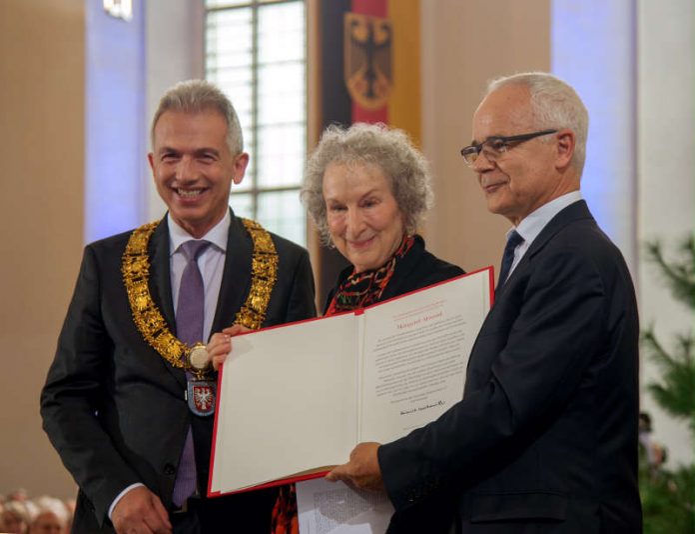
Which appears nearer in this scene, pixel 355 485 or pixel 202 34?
pixel 355 485

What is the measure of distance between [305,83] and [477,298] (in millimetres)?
19261

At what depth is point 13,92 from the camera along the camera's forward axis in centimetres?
2319

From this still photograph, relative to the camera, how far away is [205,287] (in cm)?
740

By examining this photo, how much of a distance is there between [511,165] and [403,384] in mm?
704

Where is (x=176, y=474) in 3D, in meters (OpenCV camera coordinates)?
(-0.50, 0.61, 6.86)

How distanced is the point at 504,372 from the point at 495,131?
88cm

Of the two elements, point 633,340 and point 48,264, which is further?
point 48,264

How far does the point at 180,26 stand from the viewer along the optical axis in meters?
26.3

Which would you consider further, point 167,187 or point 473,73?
point 473,73

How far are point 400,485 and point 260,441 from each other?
1008 mm

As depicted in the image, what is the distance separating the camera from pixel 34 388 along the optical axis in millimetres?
22672

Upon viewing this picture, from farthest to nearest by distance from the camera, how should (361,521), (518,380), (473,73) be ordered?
(473,73), (361,521), (518,380)

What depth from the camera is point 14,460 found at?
22.2 metres

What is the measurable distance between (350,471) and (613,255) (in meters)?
0.94

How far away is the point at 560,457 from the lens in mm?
5453

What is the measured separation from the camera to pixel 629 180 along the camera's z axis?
21.7 meters

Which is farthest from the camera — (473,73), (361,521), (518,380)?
(473,73)

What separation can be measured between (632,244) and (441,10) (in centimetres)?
336

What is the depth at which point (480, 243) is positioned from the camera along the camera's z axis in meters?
22.2

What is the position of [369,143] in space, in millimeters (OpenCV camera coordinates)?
(73, -399, 7562)

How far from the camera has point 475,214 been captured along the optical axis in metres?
22.4

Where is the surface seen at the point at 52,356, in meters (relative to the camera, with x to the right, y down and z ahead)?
(-2.83, 0.86, 22.41)
